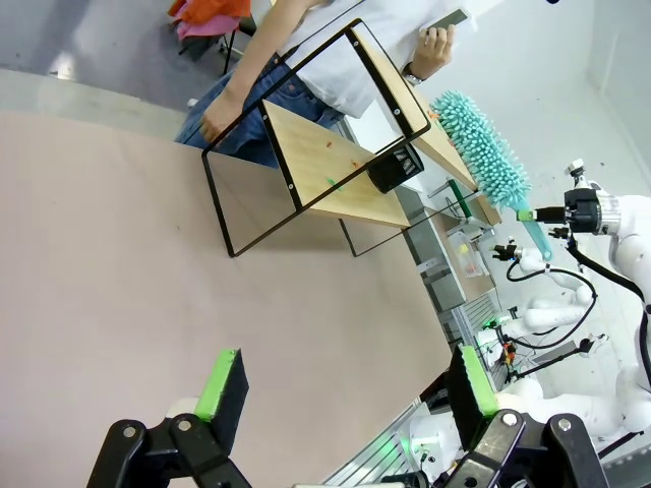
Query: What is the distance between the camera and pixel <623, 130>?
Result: Pixel <623, 130> sits about 258.1 centimeters away.
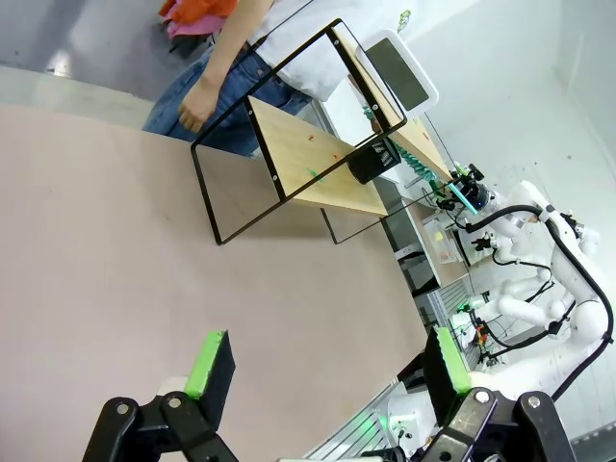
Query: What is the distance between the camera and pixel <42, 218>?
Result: Pixel <42, 218> sits about 34.2 centimeters away.
